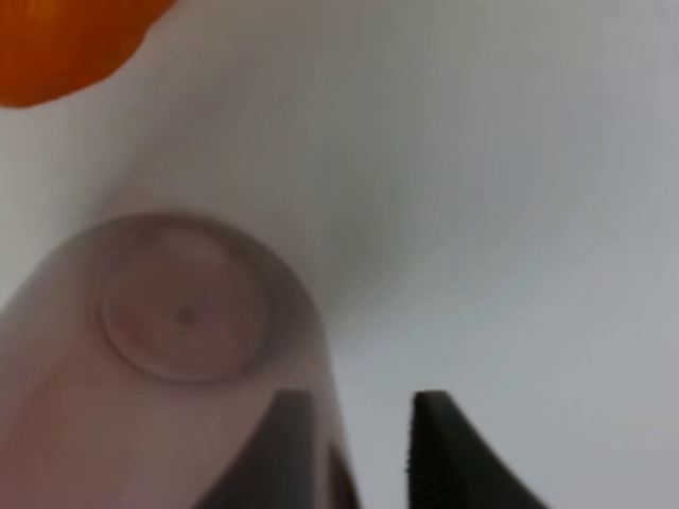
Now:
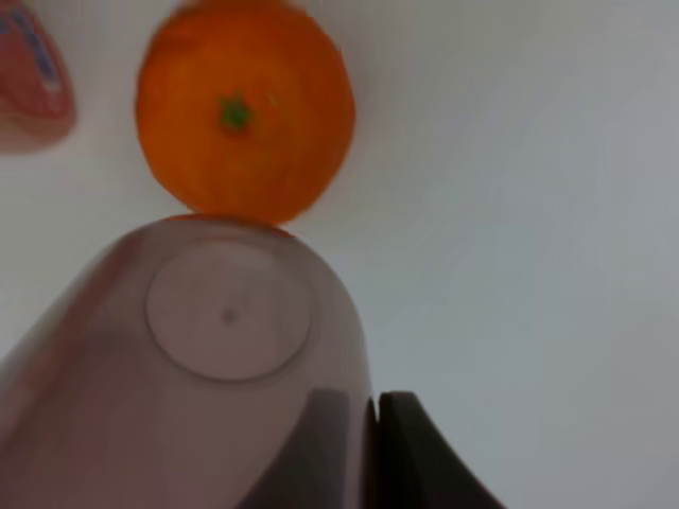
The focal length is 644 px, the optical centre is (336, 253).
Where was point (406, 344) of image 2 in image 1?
[359, 310]
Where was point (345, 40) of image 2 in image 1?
out of view
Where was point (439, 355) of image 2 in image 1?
[411, 324]
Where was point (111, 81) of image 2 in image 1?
out of view
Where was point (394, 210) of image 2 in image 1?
[322, 94]
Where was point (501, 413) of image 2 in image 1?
[506, 398]
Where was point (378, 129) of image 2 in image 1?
out of view
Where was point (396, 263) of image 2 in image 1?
[333, 186]
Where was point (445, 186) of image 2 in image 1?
[413, 43]
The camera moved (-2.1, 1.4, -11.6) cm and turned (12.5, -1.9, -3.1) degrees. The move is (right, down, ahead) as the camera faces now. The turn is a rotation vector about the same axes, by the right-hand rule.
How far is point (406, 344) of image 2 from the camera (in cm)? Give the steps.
In image 1: (359, 310)
Lens distortion: small
Corrected for the turn = (359, 310) rotated by (-12.5, 1.9, 3.1) degrees = (375, 459)
Parallax in y = 459 - 344 = 115 px
Pixels from centre = 459 - 253 = 206 px
Depth = (focal length · move down - pixels from centre · move ahead) / parallax = (644 · 1.4 - 206 · (-11.6)) / 115 = (901.6 - (-2389.6)) / 115 = 3291.2 / 115 = 28.6 cm
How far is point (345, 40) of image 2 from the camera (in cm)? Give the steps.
In image 1: out of view, so can't triangulate
Depth by eye ≈ 24.9 cm
